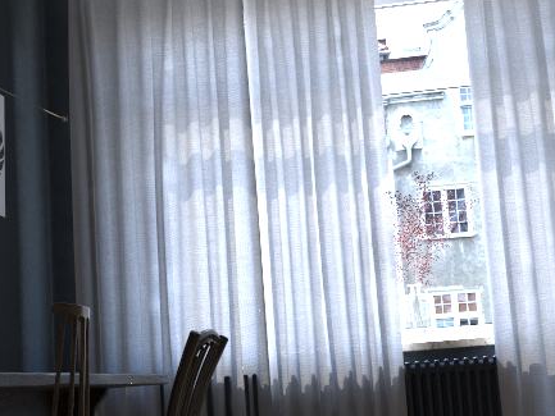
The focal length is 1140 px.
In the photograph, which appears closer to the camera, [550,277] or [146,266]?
[550,277]

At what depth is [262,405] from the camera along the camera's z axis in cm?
545

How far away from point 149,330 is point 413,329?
129 cm

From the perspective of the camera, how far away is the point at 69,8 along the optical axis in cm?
592

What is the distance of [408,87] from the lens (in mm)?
5927

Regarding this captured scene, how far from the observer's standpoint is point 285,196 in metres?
5.59

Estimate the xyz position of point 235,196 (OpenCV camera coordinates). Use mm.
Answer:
(-210, -58, 5676)

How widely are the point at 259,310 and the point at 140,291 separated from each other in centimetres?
61

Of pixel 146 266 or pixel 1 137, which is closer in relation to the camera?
pixel 1 137

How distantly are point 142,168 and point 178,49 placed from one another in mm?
634

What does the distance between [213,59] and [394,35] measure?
3.22ft

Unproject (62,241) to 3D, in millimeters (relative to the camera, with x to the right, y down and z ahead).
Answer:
(-1118, 173, 5956)

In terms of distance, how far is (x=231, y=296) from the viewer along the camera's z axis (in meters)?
5.54

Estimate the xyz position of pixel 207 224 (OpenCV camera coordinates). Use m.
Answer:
(-0.35, 0.08, 5.64)

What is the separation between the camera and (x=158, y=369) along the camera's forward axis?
5.62 m

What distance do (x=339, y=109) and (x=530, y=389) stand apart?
1617 mm

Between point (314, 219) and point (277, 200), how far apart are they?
21 centimetres

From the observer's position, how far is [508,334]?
529cm

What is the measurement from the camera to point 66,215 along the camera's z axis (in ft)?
19.6

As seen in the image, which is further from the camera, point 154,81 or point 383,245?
point 154,81

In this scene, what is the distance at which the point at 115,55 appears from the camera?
232 inches
